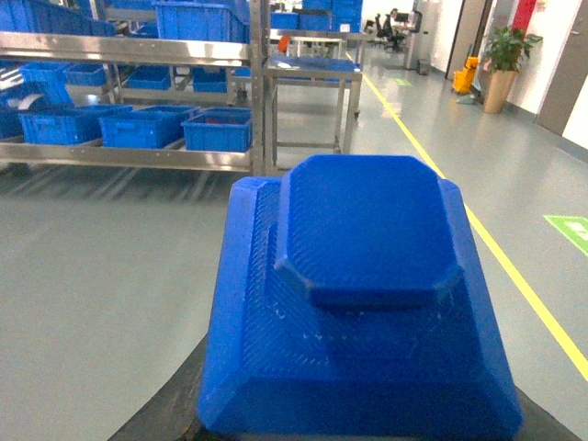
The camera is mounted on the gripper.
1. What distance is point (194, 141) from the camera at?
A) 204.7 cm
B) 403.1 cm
A
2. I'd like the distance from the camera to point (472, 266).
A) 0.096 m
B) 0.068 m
B
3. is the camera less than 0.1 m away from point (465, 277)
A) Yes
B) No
A
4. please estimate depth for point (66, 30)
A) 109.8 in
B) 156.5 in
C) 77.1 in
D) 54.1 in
C
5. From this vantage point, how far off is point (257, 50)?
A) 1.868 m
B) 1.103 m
A
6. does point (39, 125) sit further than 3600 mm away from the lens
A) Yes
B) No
B
